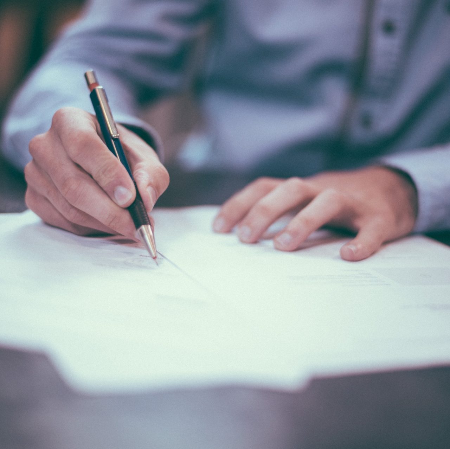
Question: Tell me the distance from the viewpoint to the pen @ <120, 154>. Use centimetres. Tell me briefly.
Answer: From the viewpoint of this photo, the pen @ <120, 154> is 40.2 cm away.

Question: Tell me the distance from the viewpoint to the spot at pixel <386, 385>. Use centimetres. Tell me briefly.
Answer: From the viewpoint of this photo, the spot at pixel <386, 385> is 28.2 cm away.

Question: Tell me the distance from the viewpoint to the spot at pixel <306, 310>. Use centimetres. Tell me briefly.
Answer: From the viewpoint of this photo, the spot at pixel <306, 310> is 33.0 cm away.

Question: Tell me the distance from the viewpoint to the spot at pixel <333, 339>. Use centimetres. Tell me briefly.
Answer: From the viewpoint of this photo, the spot at pixel <333, 339> is 30.8 cm away.

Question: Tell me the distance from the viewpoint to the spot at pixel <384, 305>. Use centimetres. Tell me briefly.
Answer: From the viewpoint of this photo, the spot at pixel <384, 305> is 34.2 cm away.

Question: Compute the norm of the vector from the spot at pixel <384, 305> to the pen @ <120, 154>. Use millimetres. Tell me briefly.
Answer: The distance from the spot at pixel <384, 305> to the pen @ <120, 154> is 188 mm.

